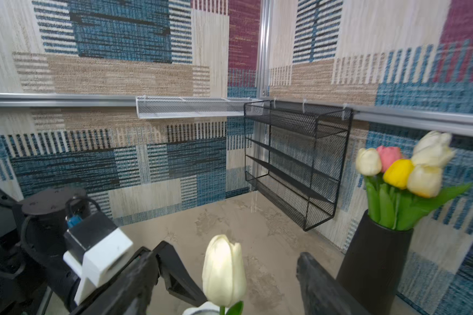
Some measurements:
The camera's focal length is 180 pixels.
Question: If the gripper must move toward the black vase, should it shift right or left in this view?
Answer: right

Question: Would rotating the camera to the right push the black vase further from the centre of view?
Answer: no

